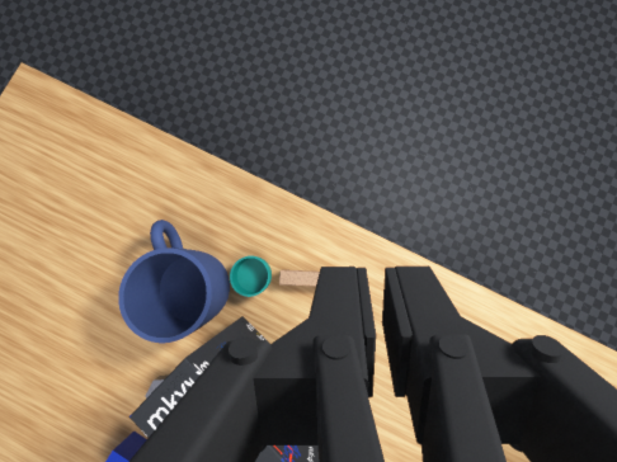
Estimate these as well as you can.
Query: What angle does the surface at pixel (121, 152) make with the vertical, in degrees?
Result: 90
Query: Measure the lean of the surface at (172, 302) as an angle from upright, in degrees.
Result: 89
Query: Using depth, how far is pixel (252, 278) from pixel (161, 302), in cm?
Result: 8.7
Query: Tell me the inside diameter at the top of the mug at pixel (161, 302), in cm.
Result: 6.5
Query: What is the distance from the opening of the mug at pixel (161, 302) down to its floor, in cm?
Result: 6.2
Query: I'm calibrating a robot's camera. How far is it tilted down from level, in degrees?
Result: 86
